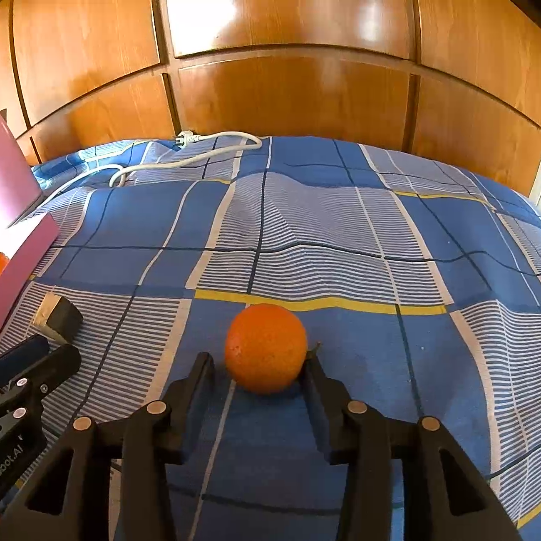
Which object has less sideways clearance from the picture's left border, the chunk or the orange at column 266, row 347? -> the chunk
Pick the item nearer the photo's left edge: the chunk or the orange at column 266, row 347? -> the chunk
